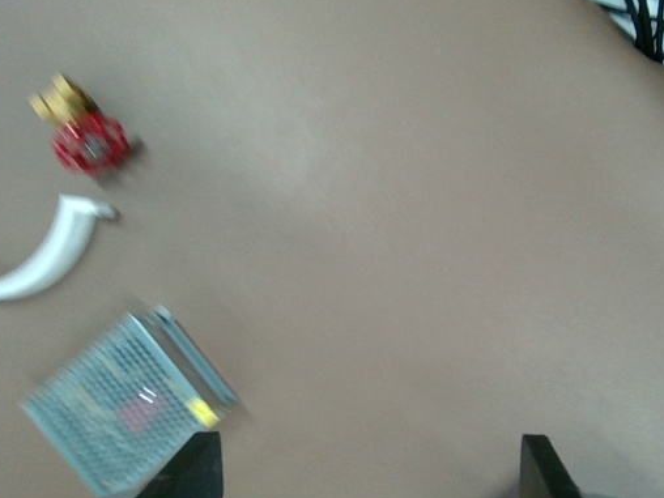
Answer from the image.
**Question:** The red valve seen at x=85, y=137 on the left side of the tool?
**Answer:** yes

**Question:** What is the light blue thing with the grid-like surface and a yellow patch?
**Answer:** It is a light blue box-shaped object with a mesh or grid pattern, possibly a basket or crate.

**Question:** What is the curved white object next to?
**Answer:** The curved white object is next to the red and brass valve.

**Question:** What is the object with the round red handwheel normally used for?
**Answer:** Controlling fluid flow

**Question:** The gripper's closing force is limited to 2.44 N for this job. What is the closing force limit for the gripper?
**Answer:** 2.44 N

